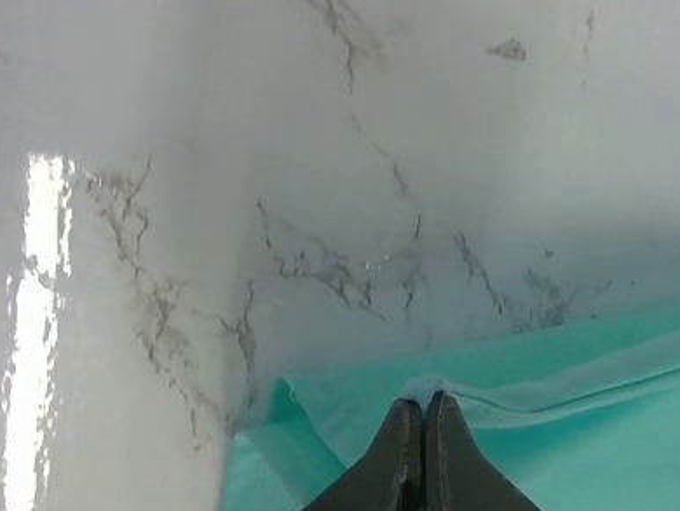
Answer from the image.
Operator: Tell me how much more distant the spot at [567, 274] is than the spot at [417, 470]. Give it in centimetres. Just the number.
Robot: 11.7
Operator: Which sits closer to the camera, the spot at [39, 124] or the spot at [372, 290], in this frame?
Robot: spot at [39, 124]
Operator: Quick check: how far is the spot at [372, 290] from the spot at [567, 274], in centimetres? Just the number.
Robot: 6.6
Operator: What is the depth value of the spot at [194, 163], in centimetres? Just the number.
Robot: 18.2
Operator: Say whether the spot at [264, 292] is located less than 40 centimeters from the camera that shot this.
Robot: yes
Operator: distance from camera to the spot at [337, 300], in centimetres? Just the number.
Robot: 19.9
